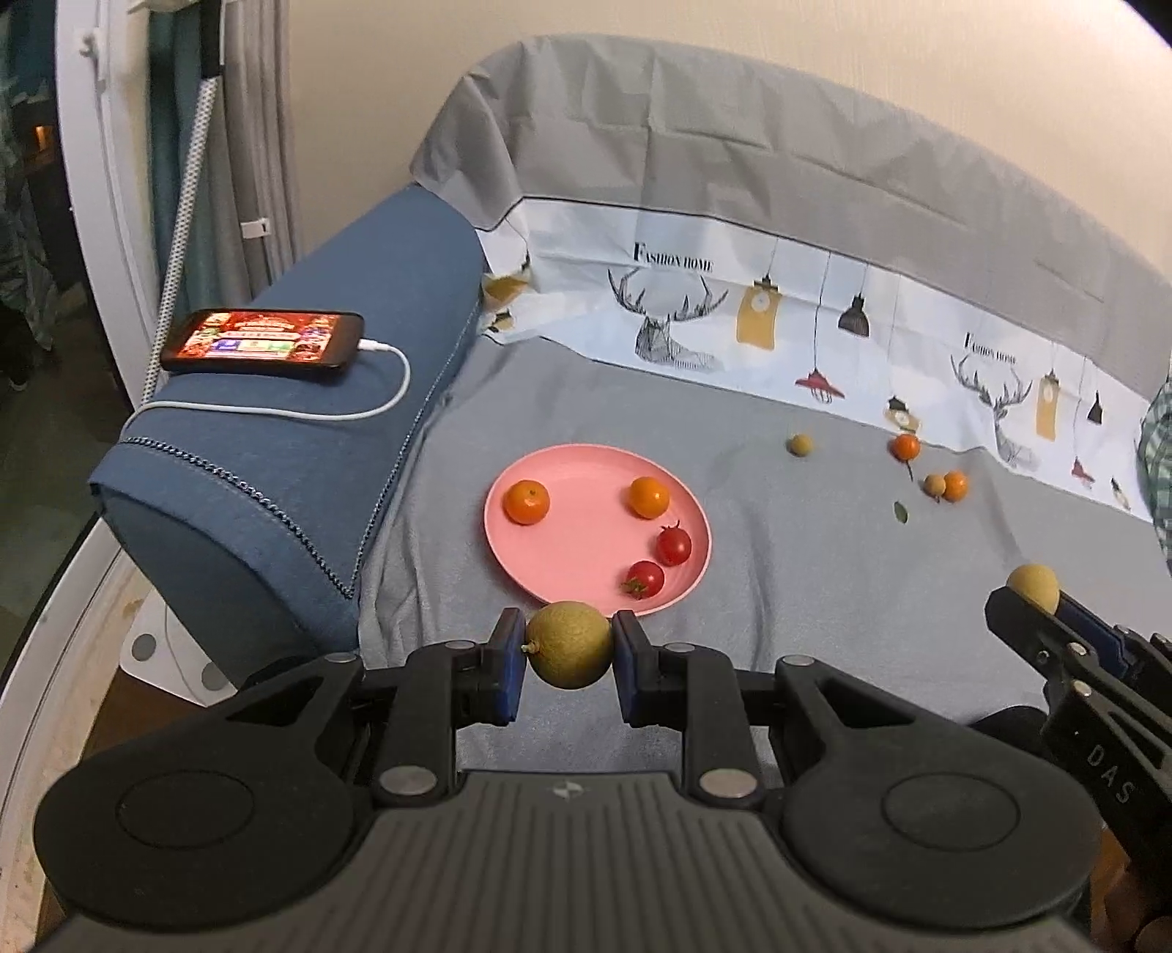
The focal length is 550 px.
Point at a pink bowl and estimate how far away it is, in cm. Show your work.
Pixel: (579, 554)
Edges: (485, 502), (709, 555)
Span in the image = sqrt((709 - 485)^2 + (555 - 502)^2) = 230 px
Real span: about 20.2 cm
Depth = focal length * real span / span in the image = 550 * 20.2 / 230 = 48.3 cm
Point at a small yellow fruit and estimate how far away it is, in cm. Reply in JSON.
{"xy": [1031, 580], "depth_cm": 15.3}
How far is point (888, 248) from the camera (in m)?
0.712
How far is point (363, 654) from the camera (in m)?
0.359
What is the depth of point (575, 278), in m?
0.792
